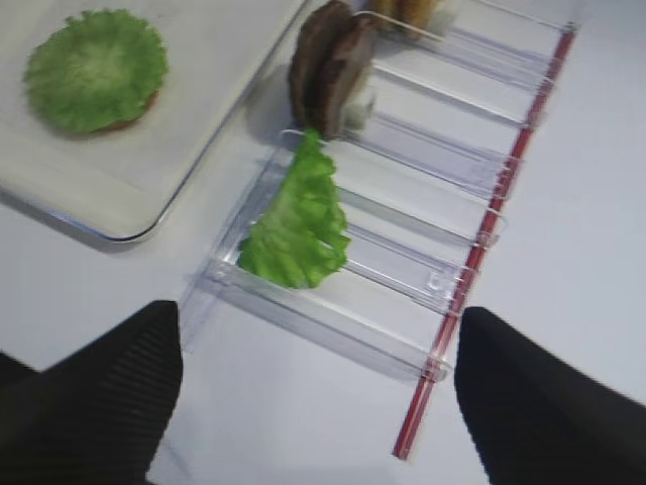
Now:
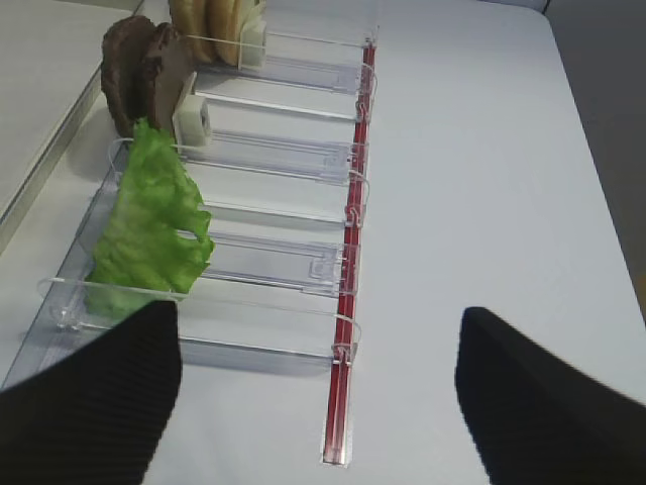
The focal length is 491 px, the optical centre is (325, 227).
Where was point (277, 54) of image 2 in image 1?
[464, 27]
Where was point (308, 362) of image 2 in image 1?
[401, 367]
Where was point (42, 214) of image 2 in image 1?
[219, 166]
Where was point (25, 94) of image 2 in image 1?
[222, 36]
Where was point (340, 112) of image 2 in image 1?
[509, 112]
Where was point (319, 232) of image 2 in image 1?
[446, 246]
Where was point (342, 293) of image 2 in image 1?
[449, 312]
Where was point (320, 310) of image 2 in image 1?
[424, 323]
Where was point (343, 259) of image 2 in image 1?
[460, 280]
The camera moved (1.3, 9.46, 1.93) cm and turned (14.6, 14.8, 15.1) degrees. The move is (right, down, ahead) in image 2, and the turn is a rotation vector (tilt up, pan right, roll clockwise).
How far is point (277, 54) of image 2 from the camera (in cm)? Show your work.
Match in image 1: (464, 27)
Lens distortion: small
Corrected for the turn = (464, 27) rotated by (-14.6, -14.8, -15.1) degrees = (294, 154)
Shift in y = 154 − 54 = 100 px
Pixels from centre = 154 − 227 = -73 px
Depth = (focal length × move down − pixels from centre × move ahead) / shift = (491 × 9.46 − (-73) × 1.93) / 100 = (4644.86 − (-140.89)) / 100 = 4785.75 / 100 = 47.9 cm
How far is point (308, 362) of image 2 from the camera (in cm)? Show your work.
Match in image 1: (401, 367)
Lens distortion: small
Corrected for the turn = (401, 367) rotated by (-14.6, -14.8, -15.1) degrees = (330, 501)
Shift in y = 501 − 362 = 139 px
Pixels from centre = 501 − 227 = 274 px
Depth = (focal length × move down − pixels from centre × move ahead) / shift = (491 × 9.46 − 274 × 1.93) / 139 = (4644.86 − 528.82) / 139 = 4116.04 / 139 = 29.6 cm
